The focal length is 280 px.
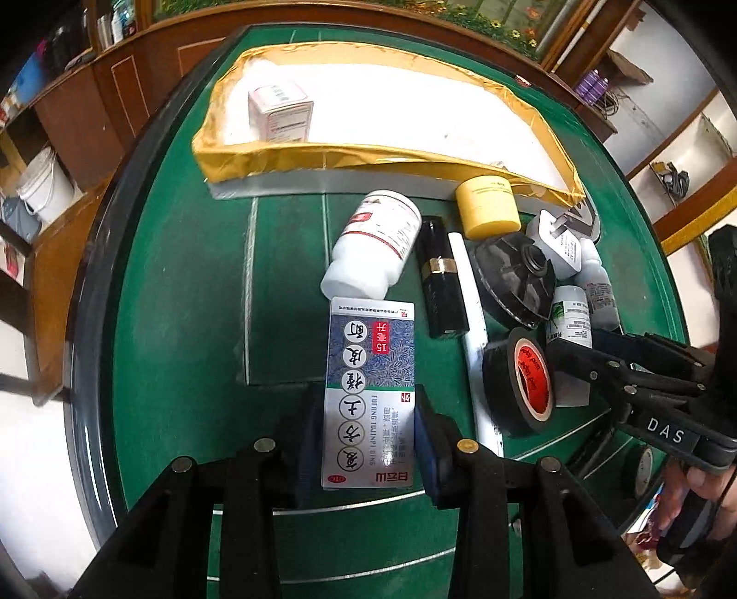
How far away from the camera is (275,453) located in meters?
0.07

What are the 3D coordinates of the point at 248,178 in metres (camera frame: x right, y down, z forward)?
(-0.066, -0.079, 0.137)

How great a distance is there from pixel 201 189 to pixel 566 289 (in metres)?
0.25

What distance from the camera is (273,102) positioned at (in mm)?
123

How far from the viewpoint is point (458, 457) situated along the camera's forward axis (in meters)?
0.07

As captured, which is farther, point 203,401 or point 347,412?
point 203,401

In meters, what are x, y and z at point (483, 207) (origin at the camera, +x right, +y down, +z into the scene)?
(0.072, -0.066, 0.150)

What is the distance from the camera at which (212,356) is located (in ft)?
0.41

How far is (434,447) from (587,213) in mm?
347

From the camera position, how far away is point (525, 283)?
15.5 cm

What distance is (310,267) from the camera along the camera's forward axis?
150mm

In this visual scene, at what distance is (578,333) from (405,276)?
4.62 inches

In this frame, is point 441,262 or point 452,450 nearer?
point 452,450

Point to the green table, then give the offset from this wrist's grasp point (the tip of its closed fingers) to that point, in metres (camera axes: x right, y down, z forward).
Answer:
(184, 323), offset (-0.093, -0.032, -0.005)

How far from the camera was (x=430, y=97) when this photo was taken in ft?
0.72

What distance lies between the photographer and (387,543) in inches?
4.34

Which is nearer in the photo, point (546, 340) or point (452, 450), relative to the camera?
point (452, 450)

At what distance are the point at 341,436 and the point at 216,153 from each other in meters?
0.14
